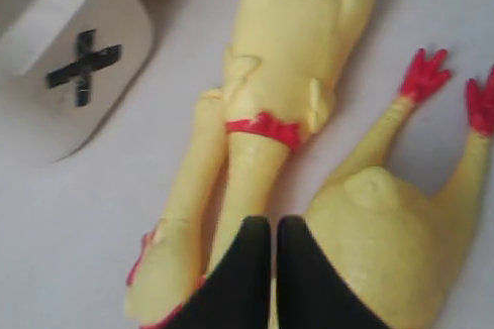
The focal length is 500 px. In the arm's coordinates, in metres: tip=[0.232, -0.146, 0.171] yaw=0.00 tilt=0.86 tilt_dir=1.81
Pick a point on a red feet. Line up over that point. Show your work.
Red feet: at (487, 105)
Spot straight below the gripper: (358, 320)
Gap right in the picture ≈ 0.088 m
Gap up in the picture ≈ 0.120 m
Picture right, in the arm's axes = (cos(yaw), sin(yaw)) = (cos(0.00), sin(0.00)) = (1.000, 0.000)
Picture up, in the arm's axes = (-sin(yaw), cos(yaw)) = (0.000, 1.000)
Move = gap right · picture right + gap up · picture up = 0.088 · (1.000, 0.000) + 0.120 · (0.000, 1.000) = (0.088, 0.120) m
Goal = tip + move = (0.232, -0.146) + (0.088, 0.120) = (0.320, -0.026) m
Distance to move = √(0.088² + 0.120²) = 0.149 m
Lined up already (within 0.02 m)? 0.149 ≥ 0.02, so no
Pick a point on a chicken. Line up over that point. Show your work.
Chicken: at (397, 242)
Spot straight below the gripper: (358, 320)
Gap right in the picture ≈ 0.027 m
Gap up in the picture ≈ 0.026 m
Picture right, in the arm's axes = (cos(yaw), sin(yaw)) = (cos(0.00), sin(0.00)) = (1.000, 0.000)
Picture up, in the arm's axes = (-sin(yaw), cos(yaw)) = (0.000, 1.000)
Move = gap right · picture right + gap up · picture up = 0.027 · (1.000, 0.000) + 0.026 · (0.000, 1.000) = (0.027, 0.026) m
Goal = tip + move = (0.232, -0.146) + (0.027, 0.026) = (0.259, -0.120) m
Distance to move = √(0.027² + 0.026²) = 0.037 m
Lined up already (within 0.02 m)? 0.037 ≥ 0.02, so no
